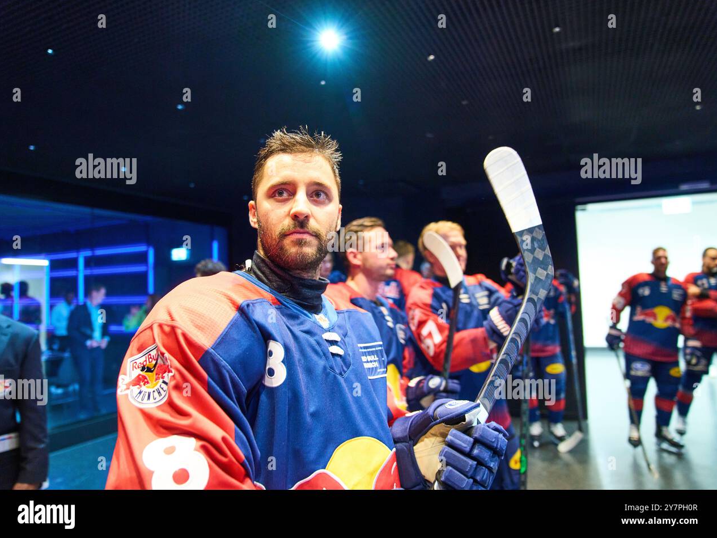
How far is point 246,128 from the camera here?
1578 mm

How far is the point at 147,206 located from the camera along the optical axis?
77.7 inches

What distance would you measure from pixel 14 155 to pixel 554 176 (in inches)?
103

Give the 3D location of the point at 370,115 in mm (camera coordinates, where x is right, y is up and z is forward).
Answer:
(59, 720, 1860)

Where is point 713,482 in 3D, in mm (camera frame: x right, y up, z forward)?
(2492, -1499, 2783)

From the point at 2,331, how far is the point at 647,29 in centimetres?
297

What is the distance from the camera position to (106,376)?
141 inches

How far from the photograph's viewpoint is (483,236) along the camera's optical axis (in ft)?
10.2

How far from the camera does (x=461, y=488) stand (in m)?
0.85

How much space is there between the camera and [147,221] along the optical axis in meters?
2.23

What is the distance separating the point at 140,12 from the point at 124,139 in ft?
1.59

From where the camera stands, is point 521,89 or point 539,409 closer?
point 521,89

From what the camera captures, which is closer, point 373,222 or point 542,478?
point 373,222

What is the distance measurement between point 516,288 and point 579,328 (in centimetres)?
299

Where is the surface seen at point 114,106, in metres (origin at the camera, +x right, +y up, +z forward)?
(-0.99, 0.66, 1.60)

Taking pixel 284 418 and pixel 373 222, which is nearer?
pixel 284 418

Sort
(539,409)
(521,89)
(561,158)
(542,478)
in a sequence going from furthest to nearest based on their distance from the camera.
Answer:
(539,409) → (542,478) → (561,158) → (521,89)

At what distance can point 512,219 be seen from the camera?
1149 millimetres

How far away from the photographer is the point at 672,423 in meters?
3.79

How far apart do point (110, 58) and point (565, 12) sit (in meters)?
1.72

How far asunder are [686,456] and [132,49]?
459 centimetres

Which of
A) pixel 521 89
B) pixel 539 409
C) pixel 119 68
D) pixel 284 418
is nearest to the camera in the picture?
pixel 284 418

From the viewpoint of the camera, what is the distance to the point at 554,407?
3993mm
